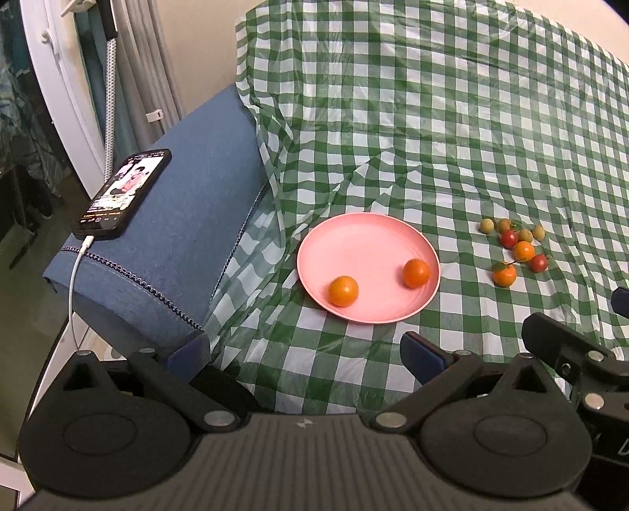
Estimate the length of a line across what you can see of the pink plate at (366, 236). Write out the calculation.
Real size: about 19.7 cm
Opposite edges: (296, 259), (440, 278)
Size in pixels = sqrt((440 - 296)^2 + (278 - 259)^2) = 145 px
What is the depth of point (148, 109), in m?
0.668
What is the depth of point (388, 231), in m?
0.444
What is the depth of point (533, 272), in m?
0.378
